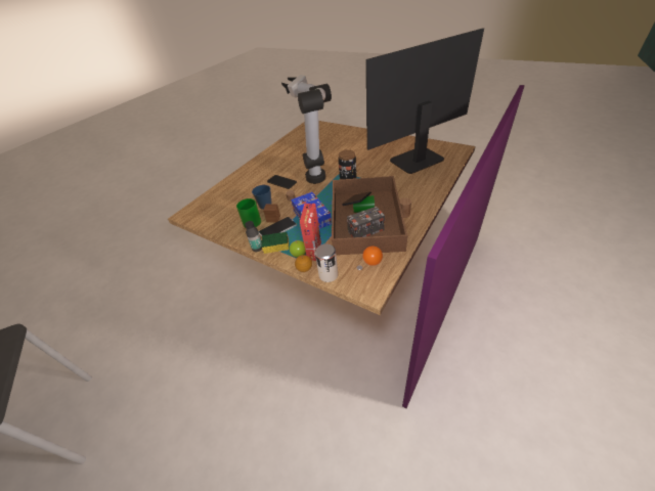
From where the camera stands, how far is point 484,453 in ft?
3.923

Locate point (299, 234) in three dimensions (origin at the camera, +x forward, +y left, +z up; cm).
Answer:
(126.9, 11.1, 4.2)

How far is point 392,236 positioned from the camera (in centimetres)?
110.0

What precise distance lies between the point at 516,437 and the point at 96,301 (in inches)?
88.51

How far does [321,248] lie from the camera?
1026 mm

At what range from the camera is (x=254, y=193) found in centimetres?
139.3

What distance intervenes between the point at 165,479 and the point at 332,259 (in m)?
1.089

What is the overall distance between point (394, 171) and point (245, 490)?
1.443m

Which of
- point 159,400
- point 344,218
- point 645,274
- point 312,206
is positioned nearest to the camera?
point 312,206

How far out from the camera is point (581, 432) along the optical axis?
1214 millimetres

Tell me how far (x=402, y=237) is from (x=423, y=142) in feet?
2.045

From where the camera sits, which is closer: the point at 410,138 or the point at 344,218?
the point at 344,218

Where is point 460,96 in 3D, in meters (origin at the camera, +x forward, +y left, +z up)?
(1.469, -0.604, 0.679)

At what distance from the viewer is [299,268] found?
1092 mm

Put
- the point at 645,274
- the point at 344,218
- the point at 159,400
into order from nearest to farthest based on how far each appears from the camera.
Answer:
the point at 344,218 → the point at 159,400 → the point at 645,274

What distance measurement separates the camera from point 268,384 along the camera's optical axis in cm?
146.4

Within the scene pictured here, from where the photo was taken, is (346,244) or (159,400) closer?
(346,244)

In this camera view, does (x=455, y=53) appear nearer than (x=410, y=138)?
Yes

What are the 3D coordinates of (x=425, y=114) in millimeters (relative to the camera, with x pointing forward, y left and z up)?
(1396, -424, 570)

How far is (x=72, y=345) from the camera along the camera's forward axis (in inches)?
67.68

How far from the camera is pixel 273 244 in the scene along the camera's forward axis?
1.185m

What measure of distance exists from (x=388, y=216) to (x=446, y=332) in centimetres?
68.9

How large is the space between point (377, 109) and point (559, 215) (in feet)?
5.080
